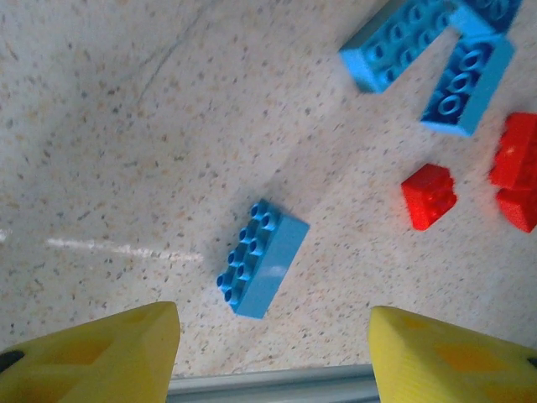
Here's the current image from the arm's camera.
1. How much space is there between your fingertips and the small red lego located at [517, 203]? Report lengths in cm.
30.3 cm
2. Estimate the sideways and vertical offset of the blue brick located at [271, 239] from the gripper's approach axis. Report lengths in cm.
0.1 cm to the left, then 2.7 cm down
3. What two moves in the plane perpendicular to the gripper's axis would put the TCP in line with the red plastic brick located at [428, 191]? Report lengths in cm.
11.3 cm to the right, then 2.9 cm down
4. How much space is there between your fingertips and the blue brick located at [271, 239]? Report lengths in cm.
8.7 cm
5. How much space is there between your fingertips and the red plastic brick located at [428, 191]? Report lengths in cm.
19.0 cm
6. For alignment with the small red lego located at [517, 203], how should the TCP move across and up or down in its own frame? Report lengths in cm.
22.1 cm to the right, then 6.3 cm down
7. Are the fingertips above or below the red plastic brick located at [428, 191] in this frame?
below
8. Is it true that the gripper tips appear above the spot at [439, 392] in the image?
yes
